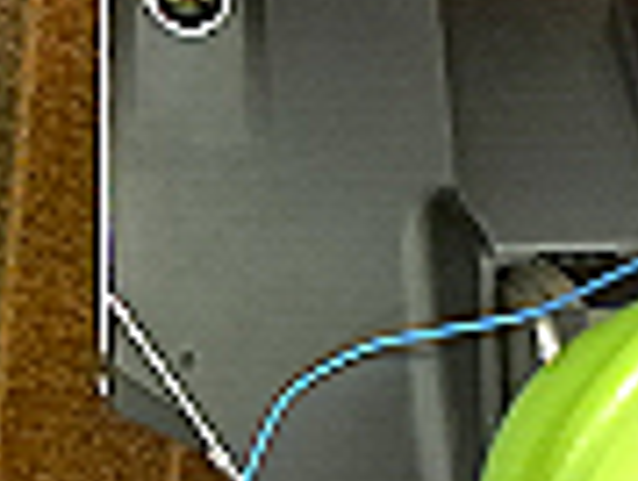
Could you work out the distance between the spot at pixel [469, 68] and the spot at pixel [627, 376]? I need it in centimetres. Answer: The distance is about 42.2 centimetres.
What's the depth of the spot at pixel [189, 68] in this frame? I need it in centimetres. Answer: It's roughly 43.5 centimetres from the lens.
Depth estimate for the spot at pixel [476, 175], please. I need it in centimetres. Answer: About 47.4 centimetres from the camera.
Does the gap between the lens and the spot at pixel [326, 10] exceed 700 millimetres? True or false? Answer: False
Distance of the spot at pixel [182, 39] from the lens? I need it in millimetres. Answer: I'd estimate 437 millimetres.
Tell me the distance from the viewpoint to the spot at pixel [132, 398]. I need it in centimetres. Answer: 39.6 centimetres or so.
